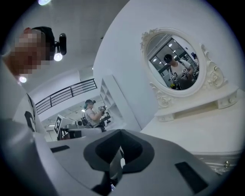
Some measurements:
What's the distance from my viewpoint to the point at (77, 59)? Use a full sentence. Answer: Relative to the camera, the point at (77, 59) sits at a depth of 285.5 centimeters.
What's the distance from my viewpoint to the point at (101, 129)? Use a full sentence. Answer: Relative to the camera, the point at (101, 129) sits at a depth of 13.3 centimeters.
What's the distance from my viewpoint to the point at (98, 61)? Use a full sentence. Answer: Relative to the camera, the point at (98, 61) sits at a depth of 176.2 centimeters.
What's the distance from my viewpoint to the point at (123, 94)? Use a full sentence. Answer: Relative to the camera, the point at (123, 94) sits at a depth of 122.9 centimeters.
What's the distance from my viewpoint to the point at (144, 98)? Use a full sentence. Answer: Relative to the camera, the point at (144, 98) sits at a depth of 80.3 centimeters.
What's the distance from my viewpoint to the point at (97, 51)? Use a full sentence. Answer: Relative to the camera, the point at (97, 51) sits at a depth of 311.9 centimeters.
